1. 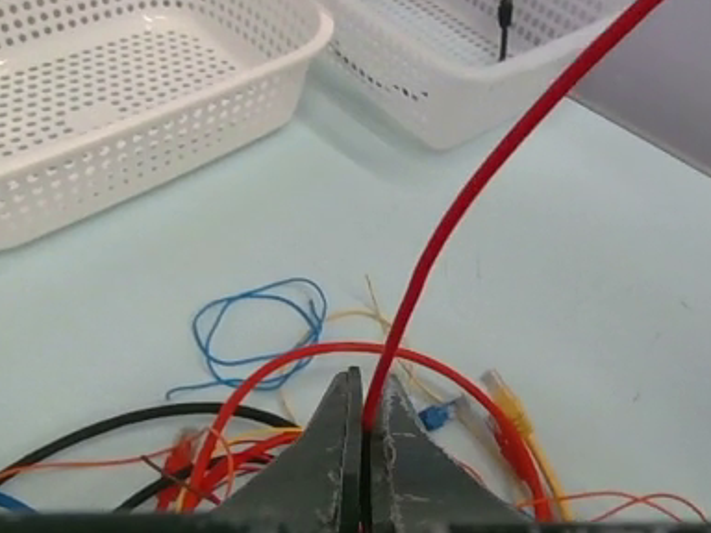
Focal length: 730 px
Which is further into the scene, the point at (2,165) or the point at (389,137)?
the point at (389,137)
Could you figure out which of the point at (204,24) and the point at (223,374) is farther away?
the point at (204,24)
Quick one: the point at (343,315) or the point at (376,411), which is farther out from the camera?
the point at (343,315)
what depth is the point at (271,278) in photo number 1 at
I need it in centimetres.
49.3 cm
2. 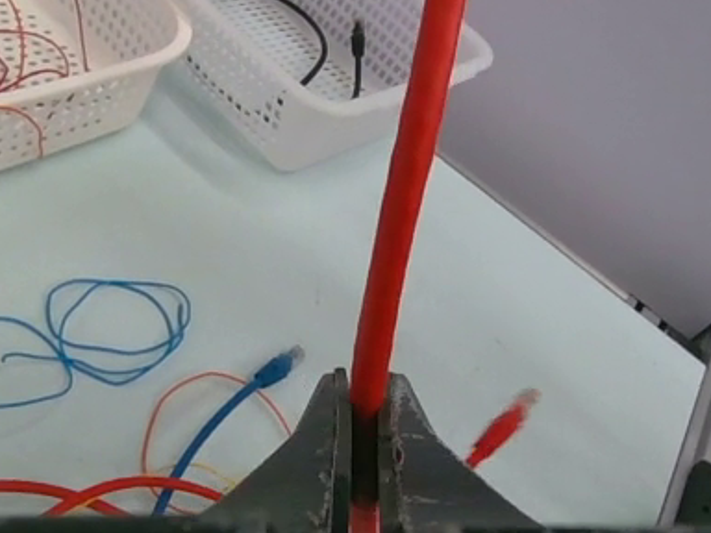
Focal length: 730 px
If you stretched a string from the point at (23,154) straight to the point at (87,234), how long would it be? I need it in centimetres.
6.8 cm
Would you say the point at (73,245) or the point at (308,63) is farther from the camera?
the point at (308,63)
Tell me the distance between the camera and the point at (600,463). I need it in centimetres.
53.8 cm
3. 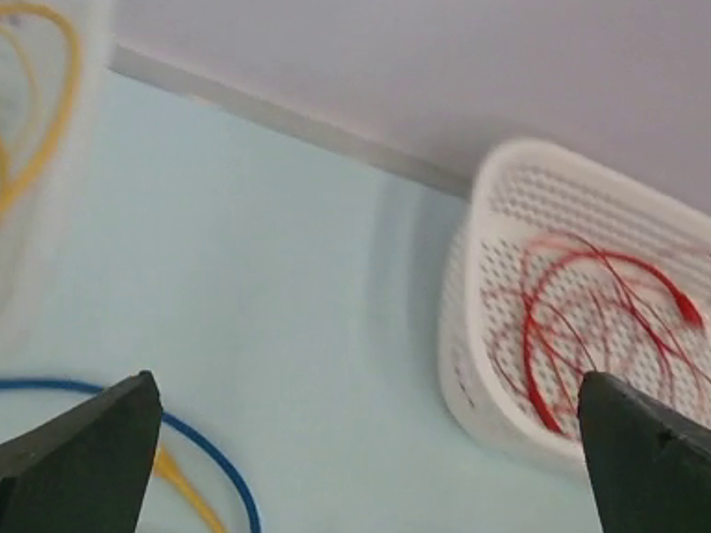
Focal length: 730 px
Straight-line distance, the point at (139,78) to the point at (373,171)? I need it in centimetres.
18.5 cm
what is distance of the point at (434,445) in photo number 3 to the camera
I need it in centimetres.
48.7 cm
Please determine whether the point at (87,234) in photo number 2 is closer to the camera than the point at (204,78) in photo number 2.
yes
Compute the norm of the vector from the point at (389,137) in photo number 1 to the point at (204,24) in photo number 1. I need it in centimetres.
21.1 cm
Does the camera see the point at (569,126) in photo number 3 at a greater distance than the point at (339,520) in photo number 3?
yes
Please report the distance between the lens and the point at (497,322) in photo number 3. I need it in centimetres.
55.1 cm
